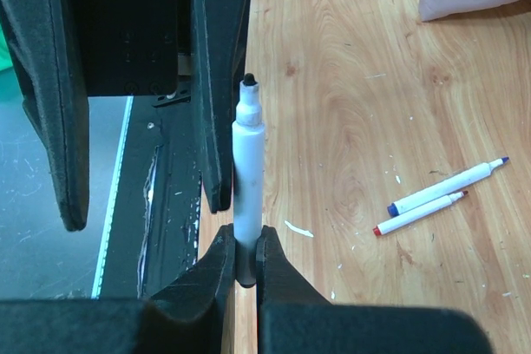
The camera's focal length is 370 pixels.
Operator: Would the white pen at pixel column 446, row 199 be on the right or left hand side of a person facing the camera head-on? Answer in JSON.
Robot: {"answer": "left"}
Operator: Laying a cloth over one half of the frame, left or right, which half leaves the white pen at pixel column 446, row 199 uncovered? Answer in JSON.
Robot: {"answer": "left"}
